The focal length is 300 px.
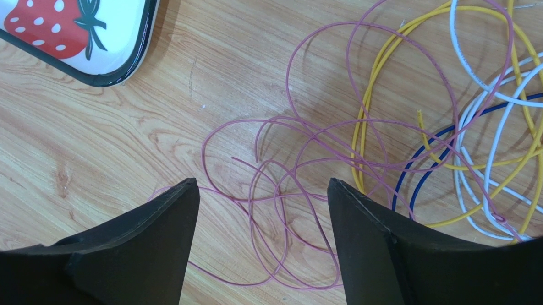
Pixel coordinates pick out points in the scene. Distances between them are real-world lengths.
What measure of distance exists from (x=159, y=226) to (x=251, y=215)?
114mm

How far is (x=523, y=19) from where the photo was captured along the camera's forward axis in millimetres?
134

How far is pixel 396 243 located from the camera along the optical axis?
71mm

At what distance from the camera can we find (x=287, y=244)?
0.659 ft

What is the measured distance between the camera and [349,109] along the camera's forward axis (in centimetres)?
16.6

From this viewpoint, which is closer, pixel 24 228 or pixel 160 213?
pixel 160 213

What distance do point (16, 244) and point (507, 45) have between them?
43.4 centimetres

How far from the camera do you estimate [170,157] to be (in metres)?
0.211

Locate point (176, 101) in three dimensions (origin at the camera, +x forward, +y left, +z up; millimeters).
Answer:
(198, 65, 35)

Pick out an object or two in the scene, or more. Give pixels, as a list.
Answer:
- pink cables (287, 171)

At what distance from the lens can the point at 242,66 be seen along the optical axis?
0.178 m

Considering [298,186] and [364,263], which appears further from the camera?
[298,186]

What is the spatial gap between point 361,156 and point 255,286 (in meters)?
0.126

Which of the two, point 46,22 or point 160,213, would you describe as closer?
point 160,213

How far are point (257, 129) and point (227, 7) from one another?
0.243ft

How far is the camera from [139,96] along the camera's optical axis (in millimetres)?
206

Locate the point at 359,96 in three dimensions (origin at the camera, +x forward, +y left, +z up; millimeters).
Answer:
(162, -48, 30)

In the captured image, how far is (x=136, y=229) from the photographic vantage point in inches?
3.24
